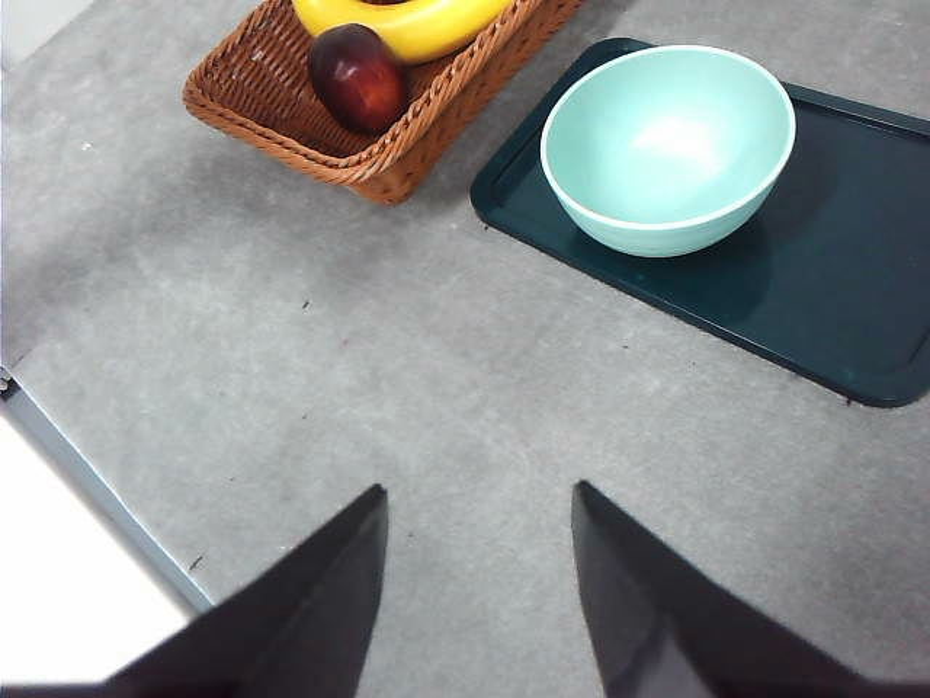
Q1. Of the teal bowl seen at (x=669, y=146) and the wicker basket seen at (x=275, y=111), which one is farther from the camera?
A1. The wicker basket is deeper.

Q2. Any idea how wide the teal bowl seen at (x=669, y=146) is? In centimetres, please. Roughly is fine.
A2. The teal bowl seen at (x=669, y=146): about 12 centimetres.

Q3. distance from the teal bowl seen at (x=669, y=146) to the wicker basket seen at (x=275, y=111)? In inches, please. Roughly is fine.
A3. My estimate is 11 inches.

